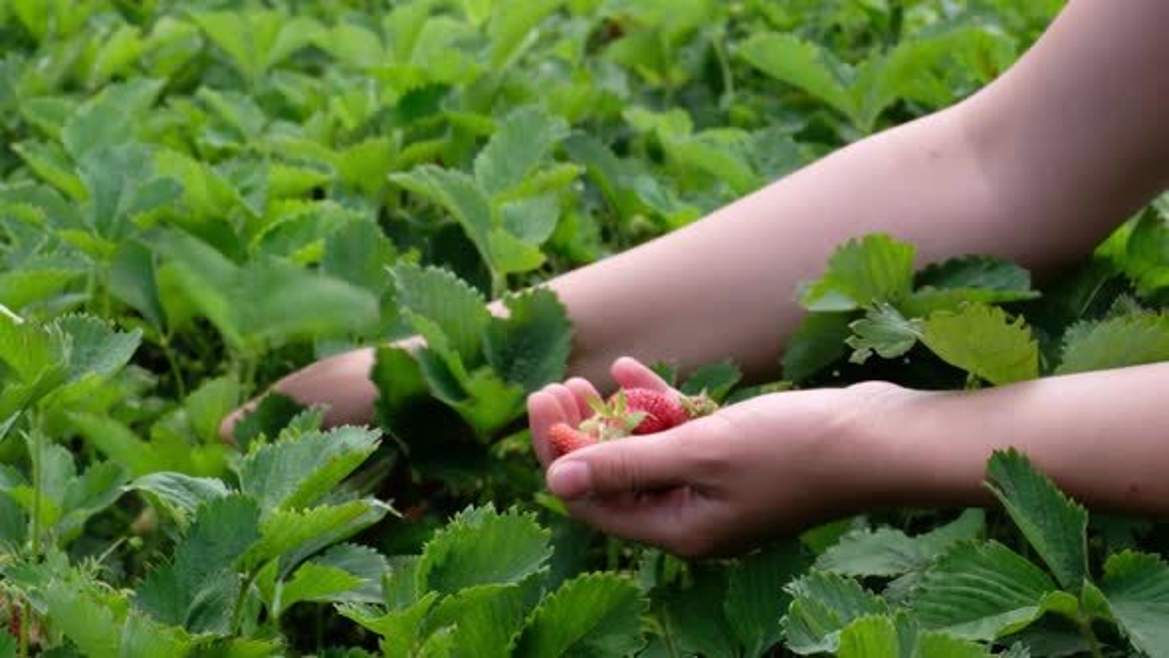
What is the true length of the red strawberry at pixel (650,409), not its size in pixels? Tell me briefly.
That's around 32 mm.
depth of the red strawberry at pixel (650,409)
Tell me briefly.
Depth: 1087 mm.
